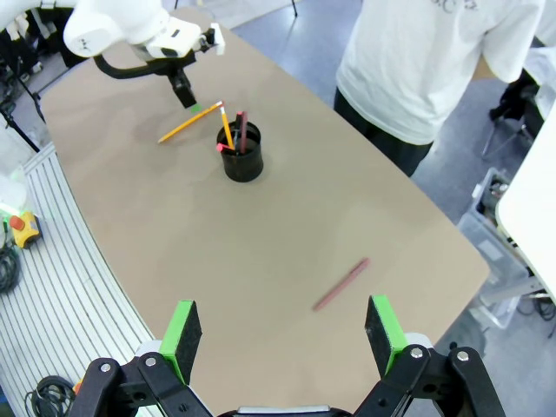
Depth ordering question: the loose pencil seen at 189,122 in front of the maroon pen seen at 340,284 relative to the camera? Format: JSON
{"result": false}
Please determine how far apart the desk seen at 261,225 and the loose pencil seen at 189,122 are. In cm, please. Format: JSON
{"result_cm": 30.5}
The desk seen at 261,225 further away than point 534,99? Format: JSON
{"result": false}
